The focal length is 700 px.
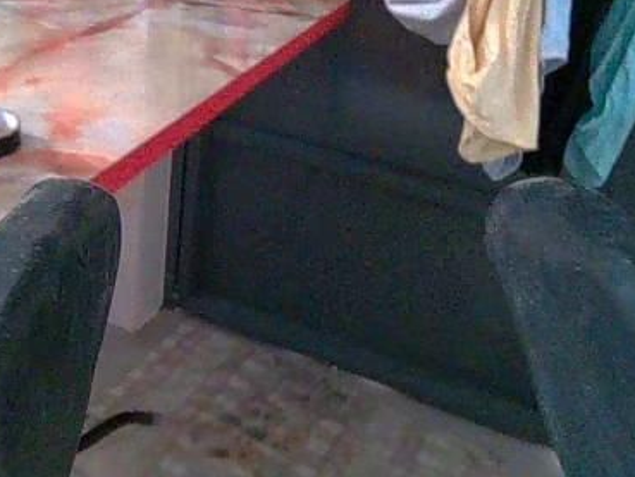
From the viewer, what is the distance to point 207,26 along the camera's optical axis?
59.9 cm

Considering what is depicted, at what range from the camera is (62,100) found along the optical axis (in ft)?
1.365

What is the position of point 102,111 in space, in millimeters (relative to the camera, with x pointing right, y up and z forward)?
(-131, 77, 410)

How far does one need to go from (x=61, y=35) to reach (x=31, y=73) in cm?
9.2

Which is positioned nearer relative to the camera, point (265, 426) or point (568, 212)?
point (568, 212)

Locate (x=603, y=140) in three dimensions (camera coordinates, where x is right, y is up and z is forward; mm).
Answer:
(333, 116, 838)

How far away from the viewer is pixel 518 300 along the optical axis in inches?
3.80

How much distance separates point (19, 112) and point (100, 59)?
4.49 inches

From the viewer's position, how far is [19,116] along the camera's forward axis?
387 mm

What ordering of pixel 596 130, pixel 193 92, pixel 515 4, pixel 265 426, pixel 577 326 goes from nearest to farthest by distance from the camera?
pixel 577 326
pixel 193 92
pixel 515 4
pixel 596 130
pixel 265 426

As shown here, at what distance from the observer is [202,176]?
1.151 metres

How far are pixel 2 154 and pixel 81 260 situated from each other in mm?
295

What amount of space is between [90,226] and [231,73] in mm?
430

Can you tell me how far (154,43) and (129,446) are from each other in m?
0.678

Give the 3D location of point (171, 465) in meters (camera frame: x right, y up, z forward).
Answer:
(-0.209, -0.322, 1.004)

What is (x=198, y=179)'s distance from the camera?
1.146 m

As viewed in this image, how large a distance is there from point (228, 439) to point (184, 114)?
742 millimetres

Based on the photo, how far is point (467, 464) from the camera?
3.637 ft

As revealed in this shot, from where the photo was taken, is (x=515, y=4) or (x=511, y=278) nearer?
(x=511, y=278)

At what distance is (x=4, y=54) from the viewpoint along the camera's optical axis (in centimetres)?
46.8

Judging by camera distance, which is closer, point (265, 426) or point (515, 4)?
point (515, 4)

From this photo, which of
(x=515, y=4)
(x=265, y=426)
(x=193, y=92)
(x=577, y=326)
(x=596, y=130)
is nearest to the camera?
(x=577, y=326)

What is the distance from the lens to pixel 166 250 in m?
1.203
